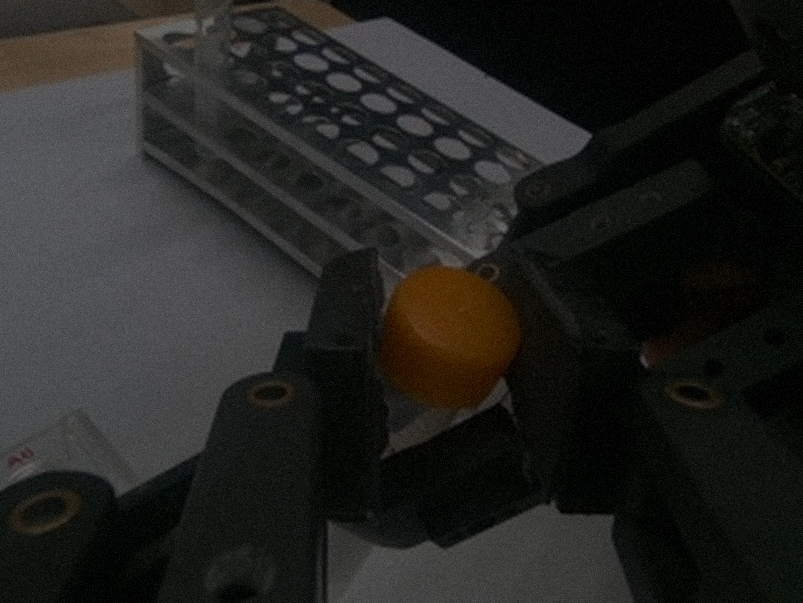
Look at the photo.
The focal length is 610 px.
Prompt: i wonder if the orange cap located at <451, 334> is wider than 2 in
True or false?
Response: false

